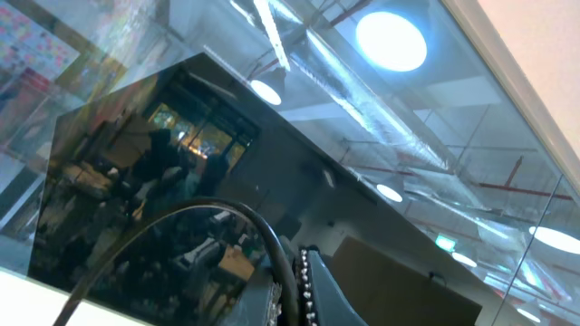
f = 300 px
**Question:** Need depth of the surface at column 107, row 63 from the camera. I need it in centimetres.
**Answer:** That's 48.4 cm.

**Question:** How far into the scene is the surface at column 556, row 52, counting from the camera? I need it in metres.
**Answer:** Depth: 0.657 m.

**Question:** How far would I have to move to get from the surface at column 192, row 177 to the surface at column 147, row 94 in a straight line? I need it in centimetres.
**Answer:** Best guess: 16.7 cm.

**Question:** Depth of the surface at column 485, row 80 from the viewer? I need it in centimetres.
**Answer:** It's roughly 72.8 cm from the lens.

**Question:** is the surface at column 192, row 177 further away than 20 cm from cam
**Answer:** yes

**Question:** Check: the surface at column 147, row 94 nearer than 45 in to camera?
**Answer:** yes

